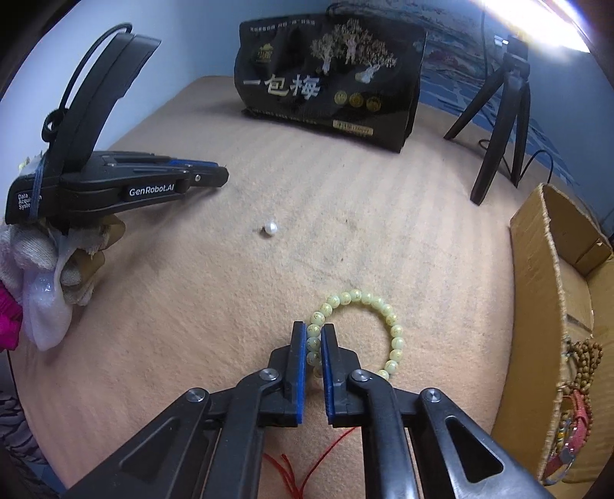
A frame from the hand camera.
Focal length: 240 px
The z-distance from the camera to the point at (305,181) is 200 mm.
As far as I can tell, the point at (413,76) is 155 mm from the camera.
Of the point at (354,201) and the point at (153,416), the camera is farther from the point at (354,201).
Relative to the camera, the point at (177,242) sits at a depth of 172 mm.
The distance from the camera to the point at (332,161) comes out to 216 mm.
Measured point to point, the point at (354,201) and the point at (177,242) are 150 mm apart.
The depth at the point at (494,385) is 107 mm.
